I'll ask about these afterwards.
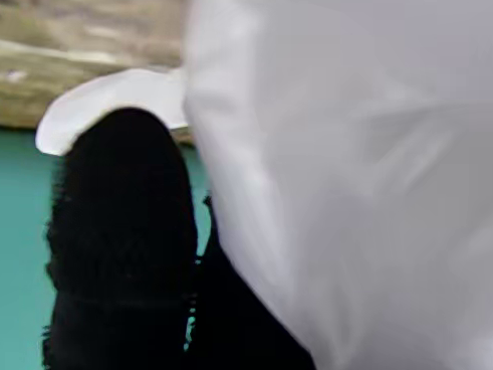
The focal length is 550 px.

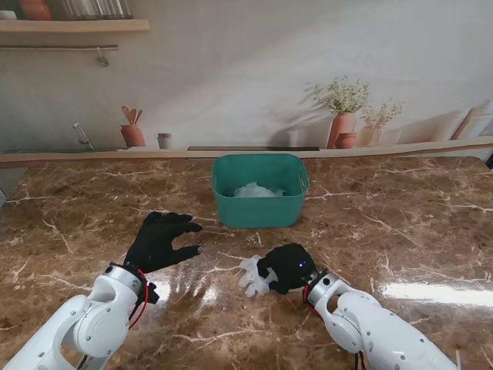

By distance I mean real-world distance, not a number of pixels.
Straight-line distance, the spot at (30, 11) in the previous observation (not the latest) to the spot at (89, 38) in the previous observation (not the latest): 1.3 cm.
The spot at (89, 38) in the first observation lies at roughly 11.2 cm from the camera.
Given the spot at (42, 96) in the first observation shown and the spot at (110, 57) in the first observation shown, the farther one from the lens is the spot at (42, 96) in the first observation shown.
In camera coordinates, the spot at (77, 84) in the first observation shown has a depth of 14.2 cm.
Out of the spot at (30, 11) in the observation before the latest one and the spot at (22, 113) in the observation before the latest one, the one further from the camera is the spot at (22, 113) in the observation before the latest one.
